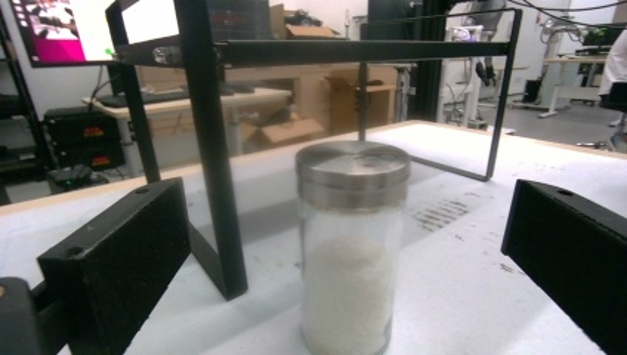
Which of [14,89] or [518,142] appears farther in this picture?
[14,89]

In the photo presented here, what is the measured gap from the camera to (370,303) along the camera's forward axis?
0.468 ft

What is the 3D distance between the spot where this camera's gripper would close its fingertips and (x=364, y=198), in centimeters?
1.2

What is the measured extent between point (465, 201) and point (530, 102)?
204.45 inches

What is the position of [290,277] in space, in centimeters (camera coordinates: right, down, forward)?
(-1.6, 6.7, 21.8)

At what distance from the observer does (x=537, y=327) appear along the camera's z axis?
0.580 ft

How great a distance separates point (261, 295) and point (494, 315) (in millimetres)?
140

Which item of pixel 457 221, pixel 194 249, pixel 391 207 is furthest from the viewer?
pixel 457 221

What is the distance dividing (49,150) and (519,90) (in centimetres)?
542.7

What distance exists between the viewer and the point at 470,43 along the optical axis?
0.935 ft

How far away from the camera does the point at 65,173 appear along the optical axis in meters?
1.360

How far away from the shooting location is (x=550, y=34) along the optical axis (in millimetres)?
3851

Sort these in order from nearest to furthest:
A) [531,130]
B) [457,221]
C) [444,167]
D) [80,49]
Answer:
[457,221] < [444,167] < [80,49] < [531,130]

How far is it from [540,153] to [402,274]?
38.6 centimetres

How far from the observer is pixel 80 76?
99.40 inches

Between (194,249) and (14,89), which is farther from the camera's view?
(14,89)

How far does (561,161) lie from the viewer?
0.434 metres

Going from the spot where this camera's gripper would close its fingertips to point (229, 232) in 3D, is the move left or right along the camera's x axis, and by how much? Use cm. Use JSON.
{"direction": "left", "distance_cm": 5.7}

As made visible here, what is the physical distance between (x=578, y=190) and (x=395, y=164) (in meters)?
0.341

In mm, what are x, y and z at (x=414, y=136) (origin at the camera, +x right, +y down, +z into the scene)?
(177, -73, 564)

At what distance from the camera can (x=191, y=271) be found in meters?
0.225

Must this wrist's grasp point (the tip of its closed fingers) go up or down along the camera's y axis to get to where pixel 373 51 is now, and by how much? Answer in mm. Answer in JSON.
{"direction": "up", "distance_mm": 94}

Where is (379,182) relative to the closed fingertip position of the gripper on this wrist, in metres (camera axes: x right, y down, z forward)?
(0.015, -0.006, 0.006)

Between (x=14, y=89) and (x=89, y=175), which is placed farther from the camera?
(x=14, y=89)

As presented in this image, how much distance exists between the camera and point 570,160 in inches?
17.26

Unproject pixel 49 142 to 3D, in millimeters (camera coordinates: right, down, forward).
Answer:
(-1895, -254, 2281)

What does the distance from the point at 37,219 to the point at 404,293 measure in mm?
327
